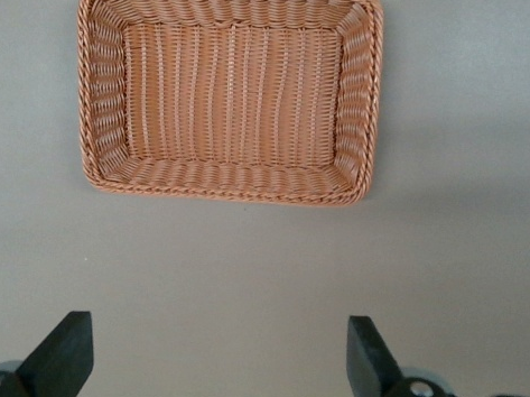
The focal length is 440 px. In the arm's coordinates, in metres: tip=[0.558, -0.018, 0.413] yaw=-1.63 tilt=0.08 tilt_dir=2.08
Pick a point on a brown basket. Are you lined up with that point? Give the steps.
Brown basket: at (228, 91)
Spot straight below the gripper: (260, 186)
Offset right in the picture ≈ -0.041 m
Offset up in the picture ≈ 0.116 m
Picture right, in the arm's axes = (cos(yaw), sin(yaw)) = (cos(-1.63), sin(-1.63)) = (-0.059, -0.998)
Picture up, in the arm's axes = (-sin(yaw), cos(yaw)) = (0.998, -0.059)
Move = offset right * picture right + offset up * picture up = -0.041 * (-0.059, -0.998) + 0.116 * (0.998, -0.059) = (0.118, 0.034) m
Target = tip + move = (0.558, -0.018) + (0.118, 0.034) = (0.676, 0.016) m
Length of the move = sqrt(0.118^2 + 0.034^2) = 0.123 m
Lined up (within 0.02 m)? 0.123 >= 0.02, so no
